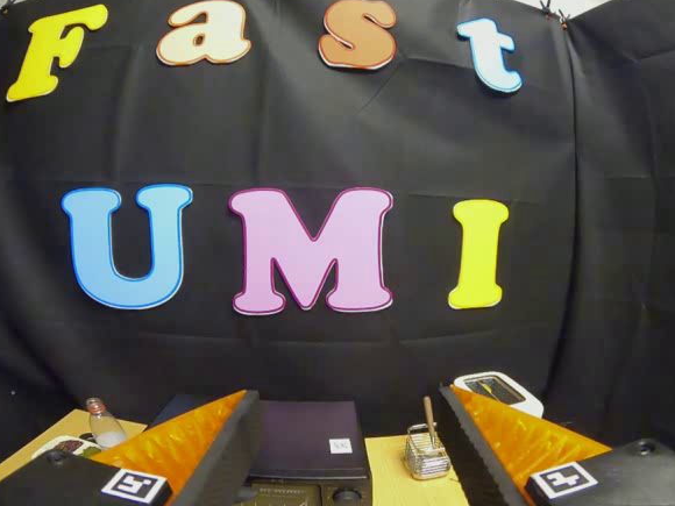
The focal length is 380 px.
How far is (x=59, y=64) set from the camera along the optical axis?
28.80 inches

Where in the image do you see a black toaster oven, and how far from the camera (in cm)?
[306, 474], 41.4 cm

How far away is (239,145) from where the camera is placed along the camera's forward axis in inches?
32.82

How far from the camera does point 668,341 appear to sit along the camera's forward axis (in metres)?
0.68

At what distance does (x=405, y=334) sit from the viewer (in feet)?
3.00

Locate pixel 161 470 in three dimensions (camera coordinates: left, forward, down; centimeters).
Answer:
(5.1, 8.3, 7.2)

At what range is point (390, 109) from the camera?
0.88 meters

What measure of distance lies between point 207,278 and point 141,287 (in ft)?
0.55

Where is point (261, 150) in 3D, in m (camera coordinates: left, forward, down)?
(0.178, 0.842, -0.270)

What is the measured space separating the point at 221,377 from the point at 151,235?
419mm

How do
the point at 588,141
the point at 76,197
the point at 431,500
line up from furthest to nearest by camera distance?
1. the point at 588,141
2. the point at 76,197
3. the point at 431,500

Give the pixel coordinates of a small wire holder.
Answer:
[426, 455]

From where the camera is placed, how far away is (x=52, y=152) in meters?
0.75

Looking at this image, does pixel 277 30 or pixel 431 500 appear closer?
pixel 431 500

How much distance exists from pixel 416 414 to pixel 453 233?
0.56 meters

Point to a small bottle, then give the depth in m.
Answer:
[105,425], 0.483 m

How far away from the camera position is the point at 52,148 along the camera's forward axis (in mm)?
752

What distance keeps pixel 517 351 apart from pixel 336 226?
655 mm

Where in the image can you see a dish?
[64,446]

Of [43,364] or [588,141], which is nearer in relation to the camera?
[43,364]

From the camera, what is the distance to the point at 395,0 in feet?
2.82
